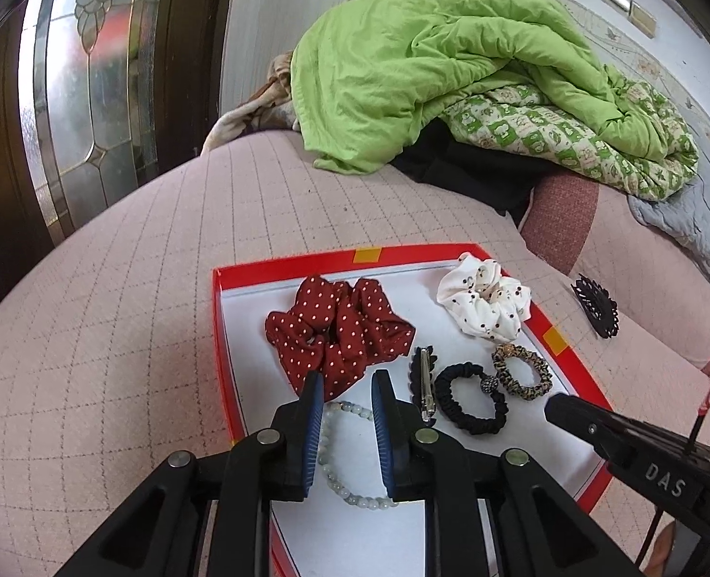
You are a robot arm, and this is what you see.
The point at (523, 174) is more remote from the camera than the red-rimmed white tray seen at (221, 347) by two hundred sixty-seven millimetres.
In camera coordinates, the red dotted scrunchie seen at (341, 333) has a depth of one hundred sixty-four millimetres.
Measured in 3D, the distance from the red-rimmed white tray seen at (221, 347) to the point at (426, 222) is two hundred eighty-eight millimetres.
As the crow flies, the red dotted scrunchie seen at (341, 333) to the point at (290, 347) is thirty-three millimetres.
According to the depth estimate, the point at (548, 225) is four hundred twenty-three millimetres from the camera.
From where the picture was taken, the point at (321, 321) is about one hundred seventy-three millimetres away.
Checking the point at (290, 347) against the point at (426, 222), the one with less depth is the point at (290, 347).
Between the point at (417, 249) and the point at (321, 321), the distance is one hundred forty millimetres.
